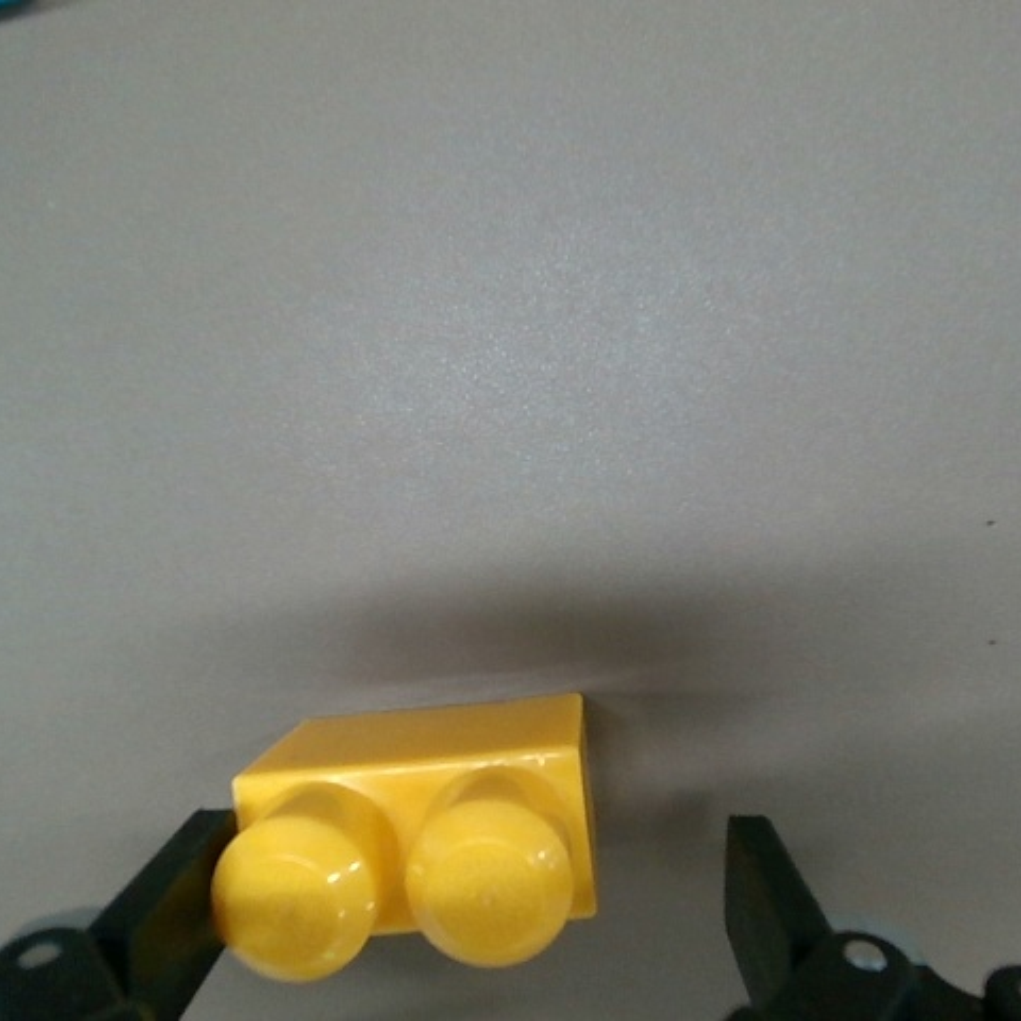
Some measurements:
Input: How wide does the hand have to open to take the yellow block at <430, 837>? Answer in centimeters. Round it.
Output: It measures about 4 centimeters.
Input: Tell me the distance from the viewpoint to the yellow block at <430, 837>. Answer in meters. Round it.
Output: The yellow block at <430, 837> sits about 0.13 meters away.
